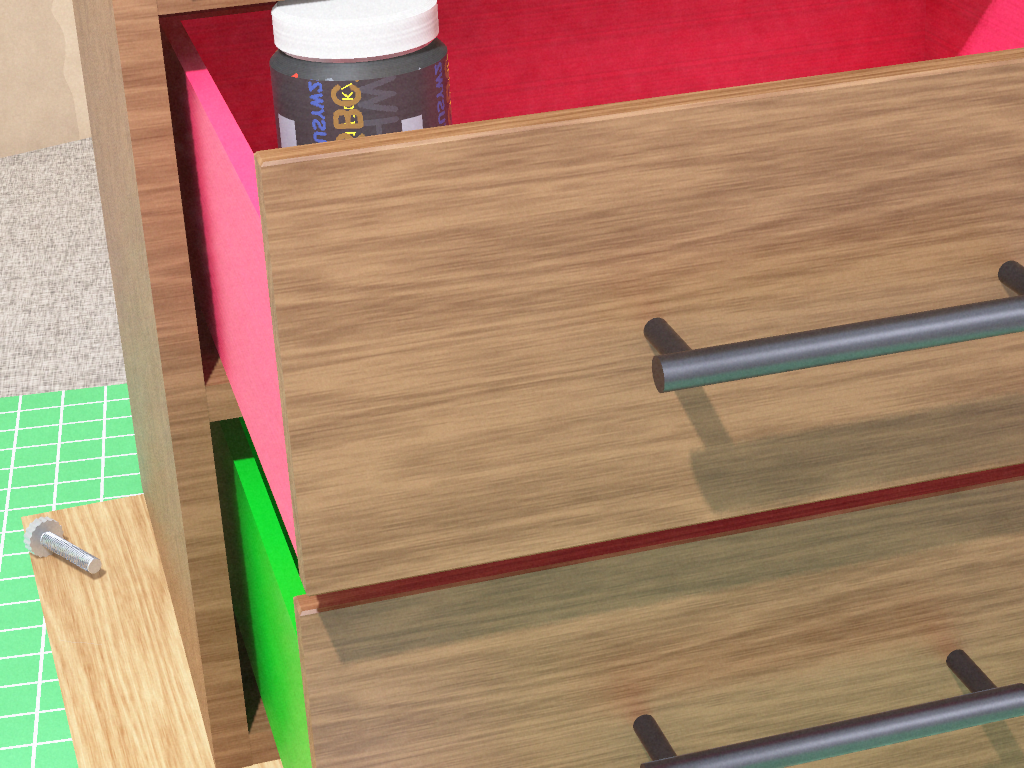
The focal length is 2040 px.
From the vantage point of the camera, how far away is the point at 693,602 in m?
0.679

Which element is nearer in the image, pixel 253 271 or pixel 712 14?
pixel 253 271

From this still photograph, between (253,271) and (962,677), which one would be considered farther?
(962,677)

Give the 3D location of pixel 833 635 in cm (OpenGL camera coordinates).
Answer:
(11.0, -8.6, -70.0)

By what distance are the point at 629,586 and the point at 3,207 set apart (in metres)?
2.988

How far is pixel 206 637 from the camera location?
2.620 feet

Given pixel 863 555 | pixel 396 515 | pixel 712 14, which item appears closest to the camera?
pixel 396 515

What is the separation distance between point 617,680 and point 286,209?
21.4 centimetres

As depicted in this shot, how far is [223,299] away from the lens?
73.2 centimetres

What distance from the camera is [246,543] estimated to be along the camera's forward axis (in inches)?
31.44

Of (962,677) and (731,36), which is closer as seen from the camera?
(962,677)

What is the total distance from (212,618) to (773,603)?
232mm

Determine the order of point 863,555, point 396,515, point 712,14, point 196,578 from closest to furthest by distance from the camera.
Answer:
point 396,515 < point 863,555 < point 196,578 < point 712,14

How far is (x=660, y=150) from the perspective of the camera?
0.586 m

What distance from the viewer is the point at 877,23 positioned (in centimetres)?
88.4

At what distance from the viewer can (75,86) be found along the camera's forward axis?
3776mm

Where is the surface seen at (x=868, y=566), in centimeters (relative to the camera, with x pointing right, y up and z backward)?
(12.1, -6.2, -69.3)

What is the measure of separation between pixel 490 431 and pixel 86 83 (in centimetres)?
41.3

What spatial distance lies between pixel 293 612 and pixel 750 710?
0.160 metres

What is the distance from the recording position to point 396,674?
2.158ft

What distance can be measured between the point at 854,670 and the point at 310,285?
256 mm

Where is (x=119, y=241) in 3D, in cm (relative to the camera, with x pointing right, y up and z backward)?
(-17.0, 6.2, -88.7)

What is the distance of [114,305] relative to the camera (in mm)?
3066
